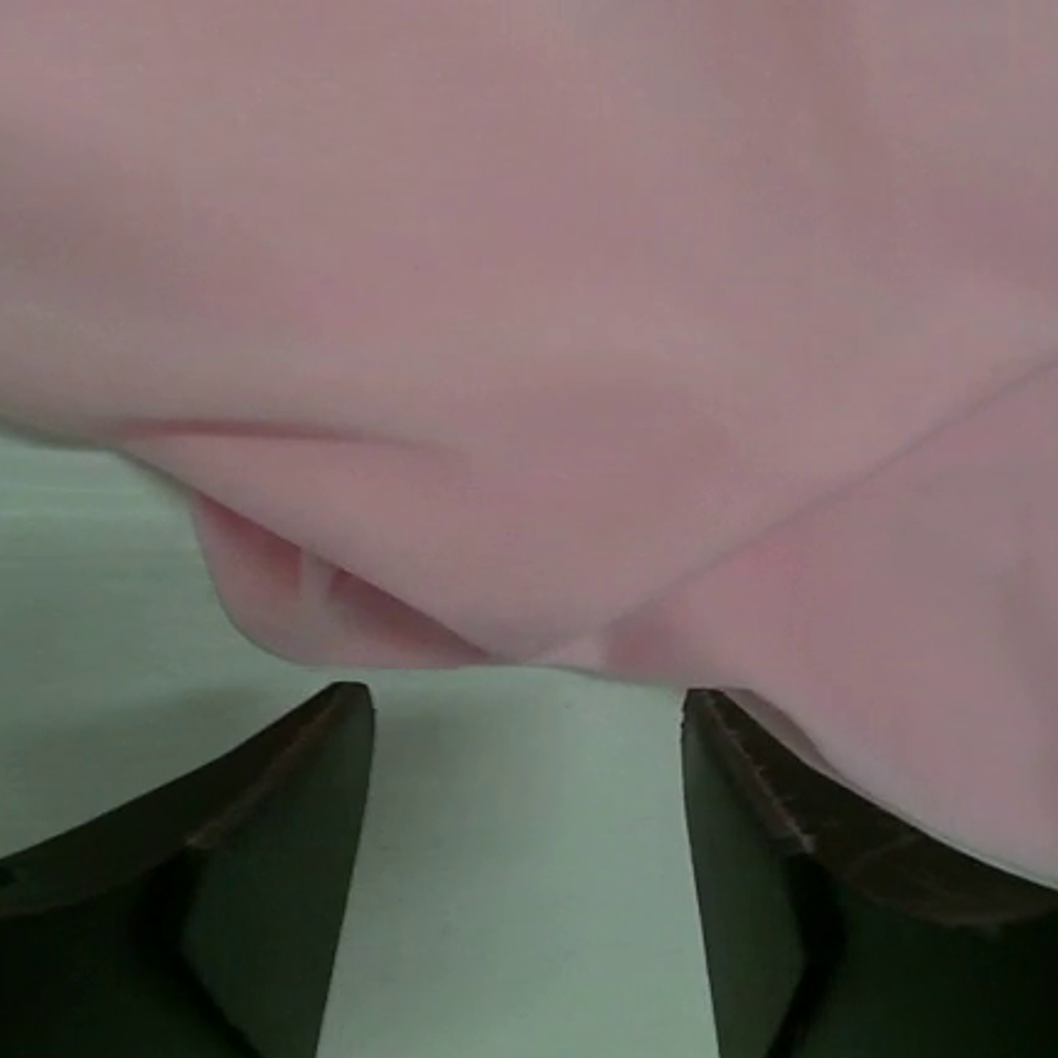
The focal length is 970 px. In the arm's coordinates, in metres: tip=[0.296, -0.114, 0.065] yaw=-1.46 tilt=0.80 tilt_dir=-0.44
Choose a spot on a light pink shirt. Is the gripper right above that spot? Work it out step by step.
Light pink shirt: pixel (874, 367)
Going straight down, the gripper lands at: (411, 634)
Gap right in the image ≈ 0.115 m
Gap up in the image ≈ 0.053 m
Image right, in the arm's axes = (cos(yaw), sin(yaw)) = (cos(-1.46), sin(-1.46)) = (0.111, -0.994)
Image up, in the arm's axes = (-sin(yaw), cos(yaw)) = (0.994, 0.111)
Move = gap right × image right + gap up × image up = 0.115 × (0.111, -0.994) + 0.053 × (0.994, 0.111) = (0.065, -0.108) m
New position = tip + move = (0.296, -0.114) + (0.065, -0.108) = (0.361, -0.222) m
Length of the move = √(0.065² + (-0.108)²) = 0.126 m
Lined up (within 0.02 m)? 0.126 ≥ 0.02, so no
